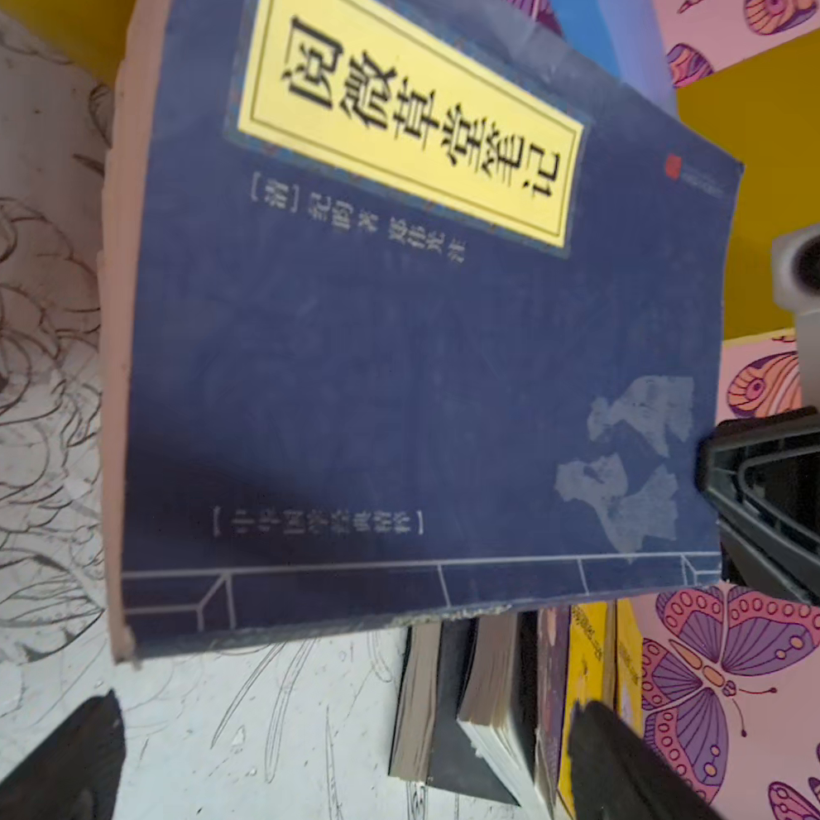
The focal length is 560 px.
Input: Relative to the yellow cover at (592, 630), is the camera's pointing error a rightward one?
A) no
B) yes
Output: A)
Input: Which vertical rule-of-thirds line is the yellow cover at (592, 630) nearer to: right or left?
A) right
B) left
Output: A)
